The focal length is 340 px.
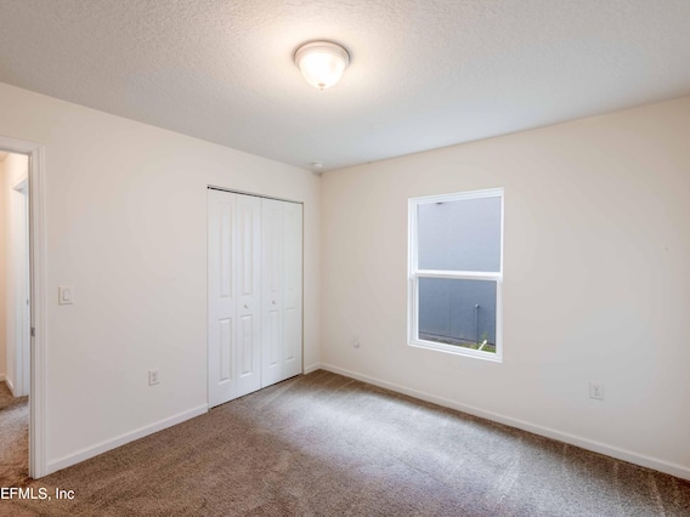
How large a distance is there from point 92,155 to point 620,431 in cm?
420

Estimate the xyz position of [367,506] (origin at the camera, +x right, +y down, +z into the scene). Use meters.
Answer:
(0.12, 1.41, 1.95)

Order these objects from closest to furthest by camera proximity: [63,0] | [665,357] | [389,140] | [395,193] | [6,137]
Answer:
[63,0], [6,137], [665,357], [389,140], [395,193]

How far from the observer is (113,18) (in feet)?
4.67

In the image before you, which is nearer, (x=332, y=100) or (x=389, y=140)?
(x=332, y=100)

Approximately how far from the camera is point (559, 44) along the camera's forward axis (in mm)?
1675

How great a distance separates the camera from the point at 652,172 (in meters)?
2.37

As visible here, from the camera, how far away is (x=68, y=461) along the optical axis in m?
2.19

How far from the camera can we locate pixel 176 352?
284 cm

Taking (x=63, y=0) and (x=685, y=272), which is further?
(x=685, y=272)

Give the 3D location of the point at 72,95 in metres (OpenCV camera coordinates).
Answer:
(-1.75, -1.05, 2.11)

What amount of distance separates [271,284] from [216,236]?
2.75ft

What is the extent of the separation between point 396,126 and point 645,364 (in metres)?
2.42

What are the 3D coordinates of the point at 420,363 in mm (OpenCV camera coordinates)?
(751, 1050, 3444)

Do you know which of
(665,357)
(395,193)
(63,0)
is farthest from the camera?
(395,193)

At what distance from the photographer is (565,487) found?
7.10 ft

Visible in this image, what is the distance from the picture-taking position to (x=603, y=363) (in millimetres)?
2539

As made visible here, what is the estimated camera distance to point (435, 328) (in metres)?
3.60

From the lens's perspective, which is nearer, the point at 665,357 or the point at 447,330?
the point at 665,357

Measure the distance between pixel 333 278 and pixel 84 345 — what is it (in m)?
2.52

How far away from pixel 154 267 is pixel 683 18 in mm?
3386

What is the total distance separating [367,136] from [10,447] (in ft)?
11.9

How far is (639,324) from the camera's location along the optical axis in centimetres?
243
